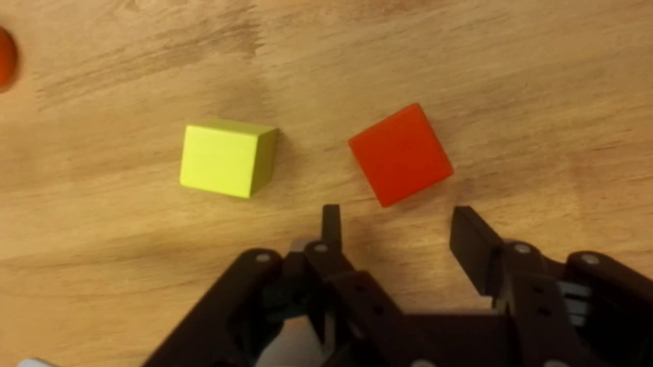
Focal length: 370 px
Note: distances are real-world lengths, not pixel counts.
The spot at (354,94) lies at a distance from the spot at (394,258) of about 8 centimeters.
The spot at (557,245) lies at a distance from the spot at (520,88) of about 7 centimeters.
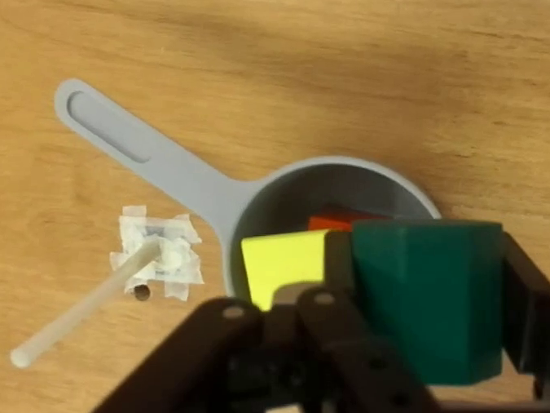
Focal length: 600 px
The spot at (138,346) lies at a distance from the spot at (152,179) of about 12 centimeters.
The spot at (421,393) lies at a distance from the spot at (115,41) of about 24 centimeters.
